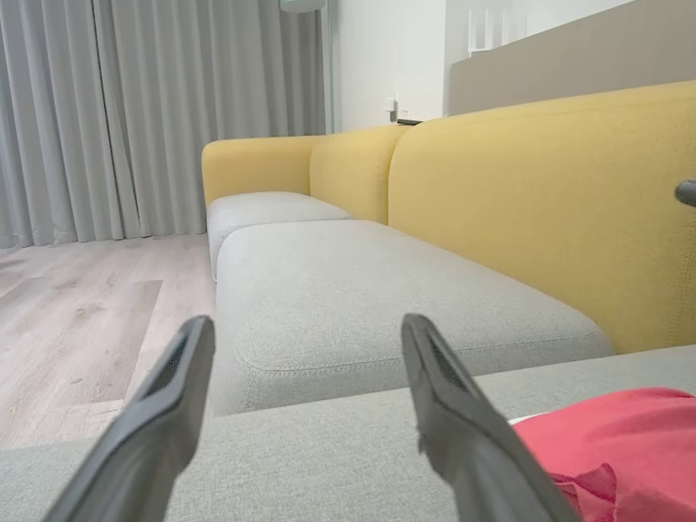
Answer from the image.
Give me the range from the camera to the surface at (391, 404).
0.43 m.
What distance is the surface at (20, 360) from the camera at?
1.37 m.
Is the gap between the camera and the surface at (305, 124) smaller than 8 m?
Yes.
Estimate the distance between the camera and the surface at (50, 184).
3.22 m.
Determine the distance from the surface at (562, 287) to the surface at (401, 28).
1.74 m.
Please give distance of the surface at (20, 360) from the surface at (305, 124).
2.76 m.
Distance, the surface at (634, 305) to the surface at (391, 404)?
0.51 m.
